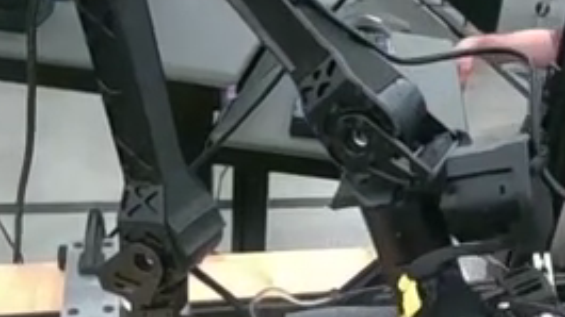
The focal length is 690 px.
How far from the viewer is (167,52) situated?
3.143 ft

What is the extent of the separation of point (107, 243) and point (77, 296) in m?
0.074

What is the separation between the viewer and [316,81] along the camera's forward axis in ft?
1.554

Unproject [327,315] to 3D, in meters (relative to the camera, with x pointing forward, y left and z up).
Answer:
(0.558, -0.037, -0.129)

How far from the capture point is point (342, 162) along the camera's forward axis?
1.568ft

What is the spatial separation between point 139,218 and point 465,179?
270mm

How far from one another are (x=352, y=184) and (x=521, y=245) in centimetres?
12.6

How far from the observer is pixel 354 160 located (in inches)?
18.59

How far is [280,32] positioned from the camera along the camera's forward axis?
479 millimetres

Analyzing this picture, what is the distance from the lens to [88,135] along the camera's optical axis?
2.902m

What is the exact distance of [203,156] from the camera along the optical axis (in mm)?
880

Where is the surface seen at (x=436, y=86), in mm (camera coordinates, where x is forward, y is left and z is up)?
(1154, -258, 121)

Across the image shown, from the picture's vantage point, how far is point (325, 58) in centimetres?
46.9

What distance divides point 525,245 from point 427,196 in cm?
7.7

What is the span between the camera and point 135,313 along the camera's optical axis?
626 mm

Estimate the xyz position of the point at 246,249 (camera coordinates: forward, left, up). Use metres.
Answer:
(1.032, 0.050, -0.136)

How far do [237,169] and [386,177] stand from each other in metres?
0.496
